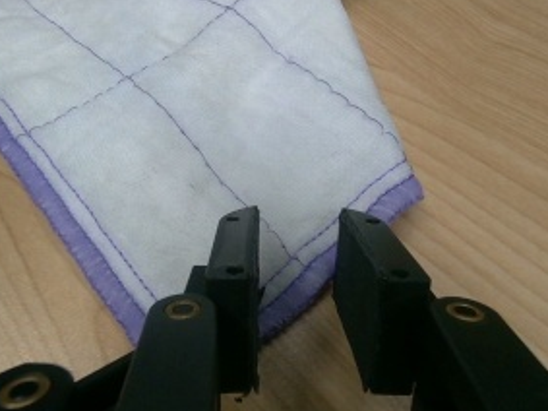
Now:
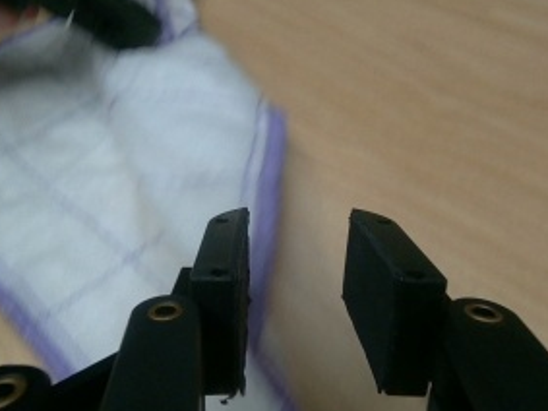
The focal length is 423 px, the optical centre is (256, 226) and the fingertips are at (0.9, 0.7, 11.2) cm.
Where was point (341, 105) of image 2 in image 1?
[375, 22]
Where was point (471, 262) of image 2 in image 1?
[522, 212]
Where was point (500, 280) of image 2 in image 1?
out of view
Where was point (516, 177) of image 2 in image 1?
out of view
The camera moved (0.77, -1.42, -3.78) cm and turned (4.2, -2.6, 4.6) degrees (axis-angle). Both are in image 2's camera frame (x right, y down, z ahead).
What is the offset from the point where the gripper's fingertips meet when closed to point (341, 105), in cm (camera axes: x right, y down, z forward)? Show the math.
Same point in image 1: (375, 22)
Lens distortion: small
Corrected for the turn = (375, 22) rotated by (-4.2, 2.6, -4.6) degrees = (376, 47)
Shift in y = 47 - 105 = -58 px
Pixels from centre = 47 - 226 = -179 px
Depth = (focal length * move down - pixels from centre * move ahead) / shift = (423 * (-1.42) - (-179) * (-3.78)) / (-58) = (-600.66 - 676.62) / (-58) = -1277.28 / (-58) = 22.0 cm
Right of the camera = (x - centre x) * depth / focal length = (341 - 256) * 22.0 / 423 = 4.4 cm
Down from the camera = (y - centre y) * depth / focal length = (105 - 226) * 22.0 / 423 = -6.3 cm
Offset = (right, down, depth) - fingertips = (4.4, -6.3, 22.0) - (0.9, 0.7, 11.2) = (3.5, -7.0, 10.8) cm
Would the fingertips close on that exact spot? no
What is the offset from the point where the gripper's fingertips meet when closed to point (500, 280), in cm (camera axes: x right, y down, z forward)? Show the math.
Same point in image 1: out of view, so can't triangulate
Estimated depth ~ 15.6 cm
Right of the camera = (x - centre x) * depth / focal length = (500 - 256) * 15.6 / 423 = 9.0 cm
Down from the camera = (y - centre y) * depth / focal length = (280 - 226) * 15.6 / 423 = 2.0 cm
Offset = (right, down, depth) - fingertips = (9.0, 2.0, 15.6) - (0.9, 0.7, 11.2) = (8.1, 1.3, 4.4) cm
Would the fingertips close on that exact spot? no
